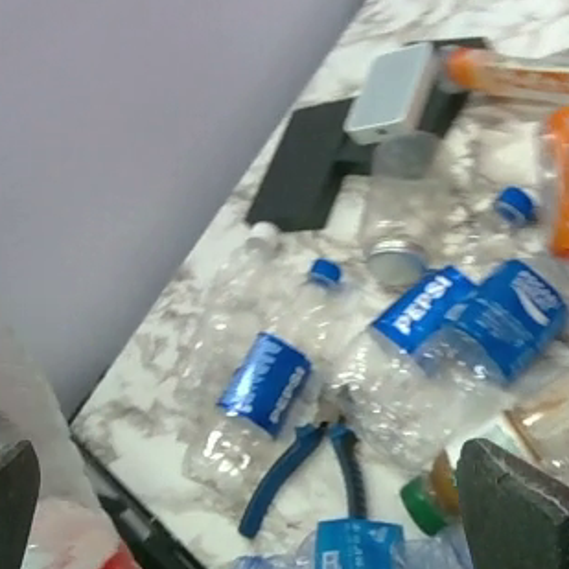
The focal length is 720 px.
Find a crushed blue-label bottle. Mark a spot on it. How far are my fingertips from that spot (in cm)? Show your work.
Where the fingertips would meet: at (244, 453), depth ≈ 14.9 cm
Crushed blue-label bottle: at (260, 394), depth ≈ 62.3 cm
Ahead = object depth - fingertip depth = 62.3 - 14.9 = 47.4 cm
Right of the fingertips ≈ -0.5 cm
Down from the fingertips ≈ 1.2 cm
Straight-line distance = sqrt(ahead^2 + right^2 + down^2) = sqrt(47.4^2 + (-0.5)^2 + 1.2^2) = 47.4 cm
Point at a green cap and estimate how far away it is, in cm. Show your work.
Pixel: (420, 505)
Edge pixels: (409, 481), (434, 532)
Apparent span = sqrt((434 - 409)^2 + (532 - 481)^2) = 57 px
Actual span ≈ 3.8 cm
Depth = focal length * actual span / apparent span = 720 * 3.8 / 57 = 48.0 cm
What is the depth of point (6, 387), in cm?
17.2
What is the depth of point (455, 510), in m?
0.480
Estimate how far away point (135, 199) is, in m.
0.870
